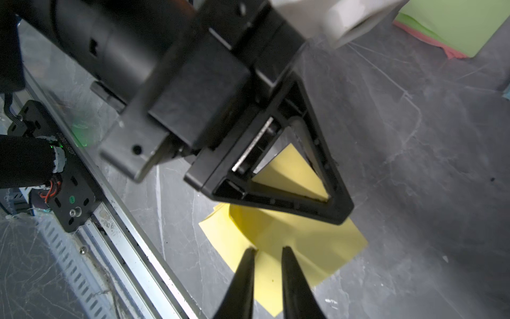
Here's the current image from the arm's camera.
Query: Tell me whether the pale green page seen at <464, 21> is left or right of the end effector.
Result: Right
Query: Tell me the along-axis distance from the gripper's tips to the pale green page seen at <464, 21>.
Result: 5.4 inches
Query: For alignment with the pale green page seen at <464, 21>, how much vertical motion in the tool frame does the gripper need?
Result: Up by 4.6 inches
